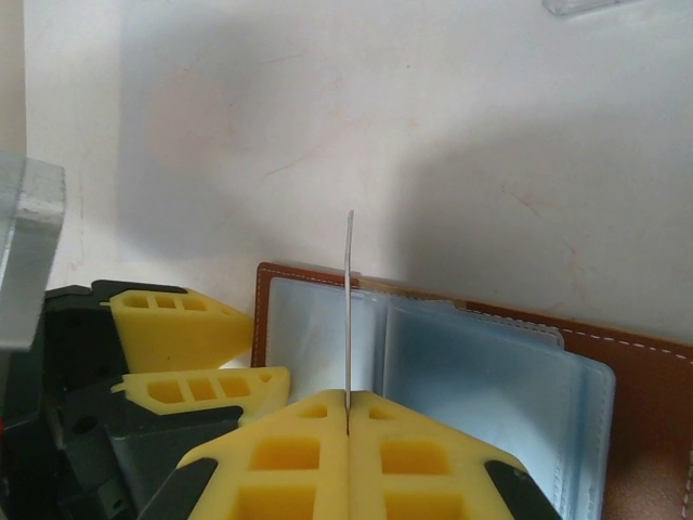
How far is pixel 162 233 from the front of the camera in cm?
26.0

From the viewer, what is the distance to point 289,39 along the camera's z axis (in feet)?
0.567

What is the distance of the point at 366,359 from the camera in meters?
0.146

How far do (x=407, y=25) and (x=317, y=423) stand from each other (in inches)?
4.82

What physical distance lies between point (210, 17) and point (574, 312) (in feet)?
0.695

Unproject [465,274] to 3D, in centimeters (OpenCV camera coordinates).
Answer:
(3.6, 0.4, 12.6)

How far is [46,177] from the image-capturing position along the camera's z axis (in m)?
0.118

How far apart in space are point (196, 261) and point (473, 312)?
0.534ft

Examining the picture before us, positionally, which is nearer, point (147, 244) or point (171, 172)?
point (171, 172)

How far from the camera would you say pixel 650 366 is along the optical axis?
94mm

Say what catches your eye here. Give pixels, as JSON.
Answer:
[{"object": "card", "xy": [349, 293]}]

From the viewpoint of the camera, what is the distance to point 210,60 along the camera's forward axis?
0.214m

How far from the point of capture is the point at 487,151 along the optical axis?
12.0cm

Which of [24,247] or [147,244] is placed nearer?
[24,247]

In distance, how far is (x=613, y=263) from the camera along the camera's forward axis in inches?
3.94

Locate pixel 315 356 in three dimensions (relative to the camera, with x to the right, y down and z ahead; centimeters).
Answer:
(-1.1, 3.7, 16.5)

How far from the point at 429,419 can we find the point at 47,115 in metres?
0.504
